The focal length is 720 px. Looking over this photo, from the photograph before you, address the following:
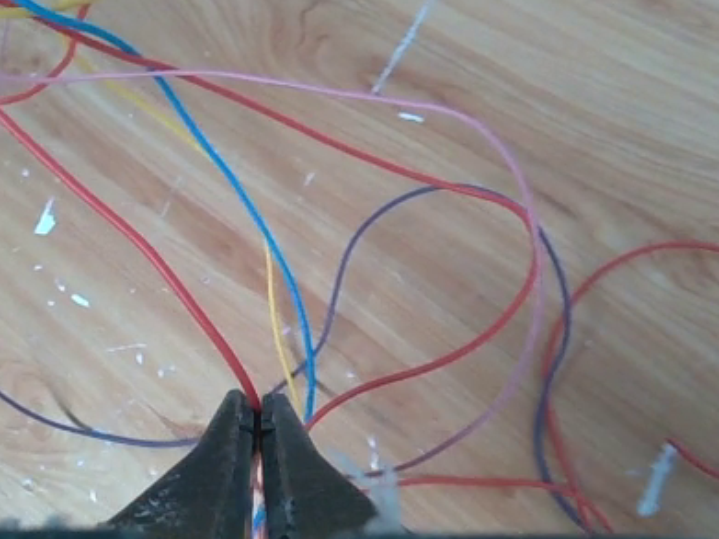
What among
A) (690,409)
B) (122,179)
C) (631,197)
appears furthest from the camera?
(122,179)

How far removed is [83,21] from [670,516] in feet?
1.032

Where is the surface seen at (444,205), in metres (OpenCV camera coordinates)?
(0.031, -0.024, 0.277)

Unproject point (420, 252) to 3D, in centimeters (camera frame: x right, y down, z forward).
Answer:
(2.2, -0.6, 27.2)

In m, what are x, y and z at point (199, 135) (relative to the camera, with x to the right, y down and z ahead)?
(-0.068, -0.057, 0.301)

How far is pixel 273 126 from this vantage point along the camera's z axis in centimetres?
29.8

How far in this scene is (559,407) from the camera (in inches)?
9.73

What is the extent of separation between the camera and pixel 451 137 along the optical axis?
28.6 cm

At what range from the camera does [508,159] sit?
11.04 inches

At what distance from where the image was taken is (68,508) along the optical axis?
253mm

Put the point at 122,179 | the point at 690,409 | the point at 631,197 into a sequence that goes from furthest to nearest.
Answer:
the point at 122,179
the point at 631,197
the point at 690,409

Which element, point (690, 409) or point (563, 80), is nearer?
point (690, 409)

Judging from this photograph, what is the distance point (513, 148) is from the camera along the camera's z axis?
0.281 m

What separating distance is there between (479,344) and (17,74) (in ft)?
0.804

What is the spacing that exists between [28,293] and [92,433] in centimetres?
6.9

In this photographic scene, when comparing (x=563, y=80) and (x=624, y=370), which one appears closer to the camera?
(x=624, y=370)

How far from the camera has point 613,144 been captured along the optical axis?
0.909 ft

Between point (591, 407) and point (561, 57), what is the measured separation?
13.5 centimetres

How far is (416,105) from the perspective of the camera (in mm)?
293

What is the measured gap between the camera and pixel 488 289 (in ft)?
0.866

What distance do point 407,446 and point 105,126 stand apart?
7.44 inches

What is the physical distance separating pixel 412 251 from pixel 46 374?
15.3 centimetres
